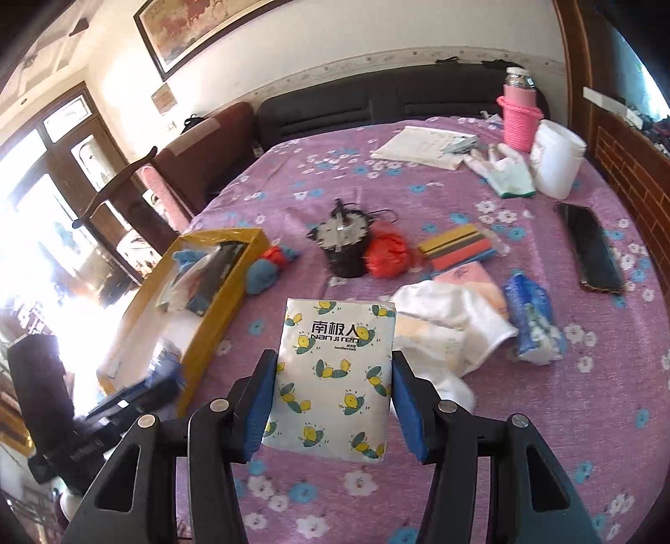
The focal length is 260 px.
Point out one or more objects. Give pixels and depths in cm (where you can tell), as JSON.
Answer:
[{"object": "red bag", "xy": [387, 255], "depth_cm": 26.6}, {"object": "purple flowered bedspread", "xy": [544, 418]}, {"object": "dark headboard", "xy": [377, 109], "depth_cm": 118.0}, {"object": "blue wrapped pack", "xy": [532, 317], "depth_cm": 15.7}, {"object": "black pot", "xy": [344, 247], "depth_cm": 26.4}, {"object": "white tub", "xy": [555, 159]}]

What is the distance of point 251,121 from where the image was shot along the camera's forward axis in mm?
1570

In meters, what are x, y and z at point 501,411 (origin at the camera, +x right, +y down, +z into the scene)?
(0.140, 0.101, 0.160)

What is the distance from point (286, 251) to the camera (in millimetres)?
338

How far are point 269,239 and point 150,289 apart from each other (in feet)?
0.82

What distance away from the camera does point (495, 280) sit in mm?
236

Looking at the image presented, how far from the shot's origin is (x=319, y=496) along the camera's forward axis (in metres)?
0.16

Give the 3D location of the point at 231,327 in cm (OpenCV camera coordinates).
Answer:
(-12.6, 4.9, 30.7)

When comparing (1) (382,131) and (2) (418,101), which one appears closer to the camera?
(1) (382,131)

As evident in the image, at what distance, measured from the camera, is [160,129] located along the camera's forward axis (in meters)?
1.86

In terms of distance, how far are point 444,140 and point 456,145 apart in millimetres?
75

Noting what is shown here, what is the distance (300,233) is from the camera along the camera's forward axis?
0.38 metres

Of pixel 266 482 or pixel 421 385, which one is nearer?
pixel 421 385

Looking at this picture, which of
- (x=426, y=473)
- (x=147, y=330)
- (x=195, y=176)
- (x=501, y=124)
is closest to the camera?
(x=426, y=473)

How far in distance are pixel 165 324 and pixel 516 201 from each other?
565 millimetres

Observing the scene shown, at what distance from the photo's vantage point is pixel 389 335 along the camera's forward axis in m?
0.11

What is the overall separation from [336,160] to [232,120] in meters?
1.45

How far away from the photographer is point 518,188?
0.28 meters
